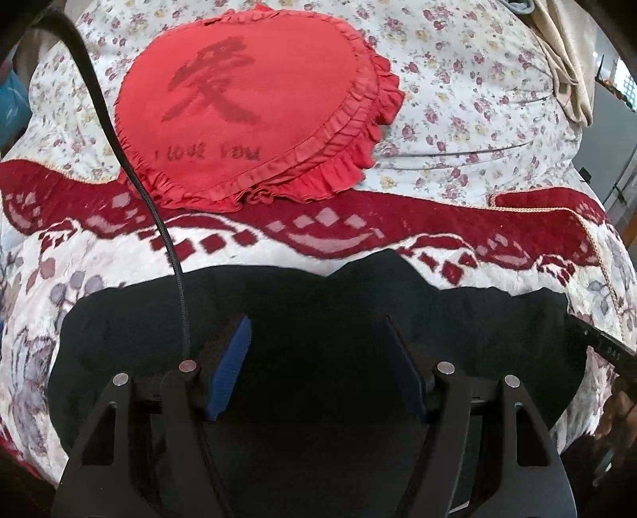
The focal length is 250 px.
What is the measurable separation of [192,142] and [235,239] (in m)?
0.127

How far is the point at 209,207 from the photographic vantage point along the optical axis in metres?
0.241

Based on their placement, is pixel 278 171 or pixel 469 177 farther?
pixel 469 177

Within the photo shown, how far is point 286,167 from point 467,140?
1.157ft

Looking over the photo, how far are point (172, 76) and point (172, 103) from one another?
42mm

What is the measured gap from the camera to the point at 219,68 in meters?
0.201

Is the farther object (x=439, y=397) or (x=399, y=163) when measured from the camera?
(x=399, y=163)

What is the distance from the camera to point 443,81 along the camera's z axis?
33.2cm

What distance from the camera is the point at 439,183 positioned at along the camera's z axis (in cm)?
39.9

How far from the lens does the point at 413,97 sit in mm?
329

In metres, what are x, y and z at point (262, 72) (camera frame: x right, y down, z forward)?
(-0.060, -0.212, 0.212)

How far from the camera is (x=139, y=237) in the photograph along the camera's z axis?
0.680ft

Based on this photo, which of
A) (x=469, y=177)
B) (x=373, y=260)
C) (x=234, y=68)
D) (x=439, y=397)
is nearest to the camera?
(x=439, y=397)

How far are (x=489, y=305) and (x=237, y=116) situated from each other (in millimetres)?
311

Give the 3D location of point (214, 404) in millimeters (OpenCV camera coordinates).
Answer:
(-31, 45, 63)

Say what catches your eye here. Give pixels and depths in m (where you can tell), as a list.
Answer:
- red heart-shaped frilled pillow [255, 100]: 0.222 m
- black cable [131, 171]
- red-and-white plush blanket [255, 247]: 0.219 m
- floral sheet [458, 80]: 0.333 m

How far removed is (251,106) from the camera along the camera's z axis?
223mm

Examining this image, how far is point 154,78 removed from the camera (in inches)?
7.66
